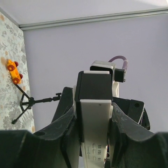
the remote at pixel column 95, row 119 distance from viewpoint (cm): 10.0
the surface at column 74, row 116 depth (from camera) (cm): 10.2
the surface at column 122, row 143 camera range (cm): 6.2
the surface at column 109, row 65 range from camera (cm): 26.0
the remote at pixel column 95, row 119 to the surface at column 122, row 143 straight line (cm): 3.9
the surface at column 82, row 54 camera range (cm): 94.0
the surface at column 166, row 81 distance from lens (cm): 88.2
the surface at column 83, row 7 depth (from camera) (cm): 83.0
